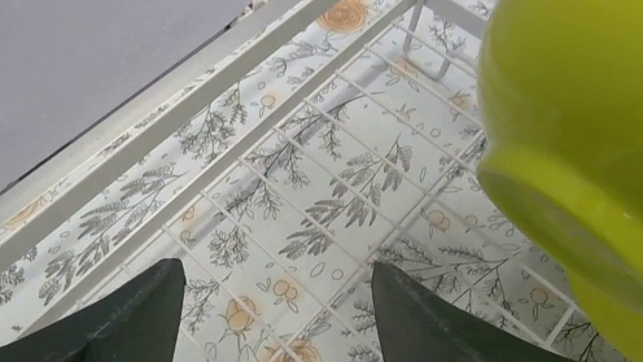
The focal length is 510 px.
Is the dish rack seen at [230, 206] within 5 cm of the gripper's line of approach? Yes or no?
no

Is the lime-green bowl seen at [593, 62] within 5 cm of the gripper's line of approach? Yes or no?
no

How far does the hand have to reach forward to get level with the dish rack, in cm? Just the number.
11.5

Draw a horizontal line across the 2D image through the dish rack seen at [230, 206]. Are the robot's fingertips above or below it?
below

